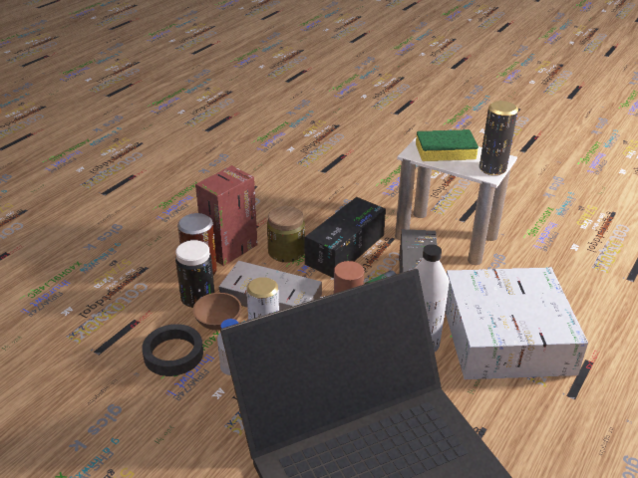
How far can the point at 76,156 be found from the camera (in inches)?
72.60

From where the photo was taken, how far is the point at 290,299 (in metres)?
1.374

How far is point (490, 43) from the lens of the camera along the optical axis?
2447mm

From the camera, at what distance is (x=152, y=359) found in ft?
4.146

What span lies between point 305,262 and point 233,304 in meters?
0.194

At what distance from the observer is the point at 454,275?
136.6 centimetres

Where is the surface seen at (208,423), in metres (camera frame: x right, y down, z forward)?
(-0.175, 0.293, 1.187)

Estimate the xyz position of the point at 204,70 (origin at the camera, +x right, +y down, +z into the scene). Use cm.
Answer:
(-34.4, -51.0, 225.9)

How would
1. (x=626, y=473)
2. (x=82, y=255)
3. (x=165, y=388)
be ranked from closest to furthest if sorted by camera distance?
(x=626, y=473) → (x=165, y=388) → (x=82, y=255)

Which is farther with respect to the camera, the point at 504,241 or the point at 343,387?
the point at 504,241

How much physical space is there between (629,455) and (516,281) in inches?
13.77

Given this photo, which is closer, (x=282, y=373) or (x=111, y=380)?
(x=282, y=373)

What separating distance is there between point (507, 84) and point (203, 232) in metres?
1.196

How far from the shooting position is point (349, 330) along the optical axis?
3.821 ft

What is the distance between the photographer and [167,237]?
5.188 feet

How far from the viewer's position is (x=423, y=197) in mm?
1614

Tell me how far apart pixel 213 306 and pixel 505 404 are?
54.8 cm

